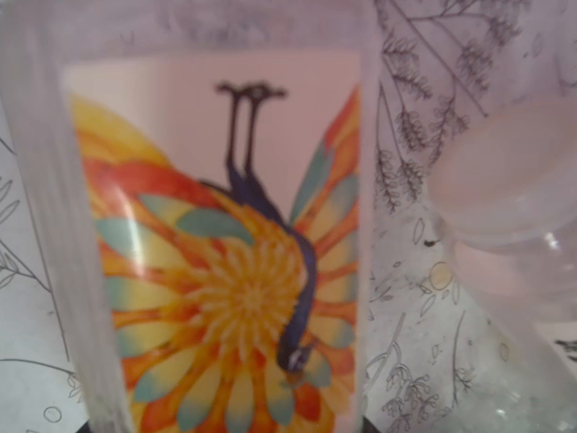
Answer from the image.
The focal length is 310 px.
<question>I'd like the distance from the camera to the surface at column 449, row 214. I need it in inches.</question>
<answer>It's 4.3 inches away.</answer>
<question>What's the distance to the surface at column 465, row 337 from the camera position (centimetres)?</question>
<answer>Its depth is about 16.2 centimetres.</answer>
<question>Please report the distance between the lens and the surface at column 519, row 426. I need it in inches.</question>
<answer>Estimated at 7.5 inches.</answer>
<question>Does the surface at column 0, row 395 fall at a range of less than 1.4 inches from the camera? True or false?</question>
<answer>false</answer>
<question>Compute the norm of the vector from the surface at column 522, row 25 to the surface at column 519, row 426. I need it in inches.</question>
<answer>Just about 7.3 inches.</answer>
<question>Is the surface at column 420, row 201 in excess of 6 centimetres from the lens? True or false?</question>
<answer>true</answer>
